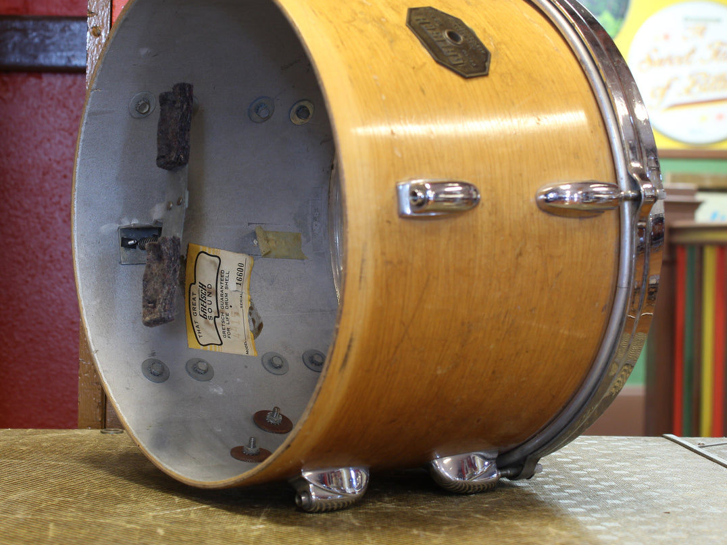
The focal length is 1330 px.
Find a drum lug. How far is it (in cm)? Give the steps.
Position in the image: (582, 198)
Endpoints: (534, 200), (640, 195)
Size in pixels = √((640 − 534)² + (200 − 195)²) = 106 px
True size ≈ 6.9 cm
Distance from the camera = focal length × true size / size in pixels = 1330 × 6.9 / 106 = 86.6 cm
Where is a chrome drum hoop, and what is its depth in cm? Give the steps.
Position in the image: (631, 215)
Endpoints: (576, 1), (592, 423)
Size in pixels = √((592 − 576)² + (423 − 1)²) = 422 px
True size ≈ 28.8 cm
Distance from the camera = focal length × true size / size in pixels = 1330 × 28.8 / 422 = 90.8 cm
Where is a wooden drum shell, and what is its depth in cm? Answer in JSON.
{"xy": [449, 275], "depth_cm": 84.0}
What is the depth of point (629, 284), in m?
0.887
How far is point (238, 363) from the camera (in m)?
1.087
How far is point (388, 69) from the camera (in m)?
0.855
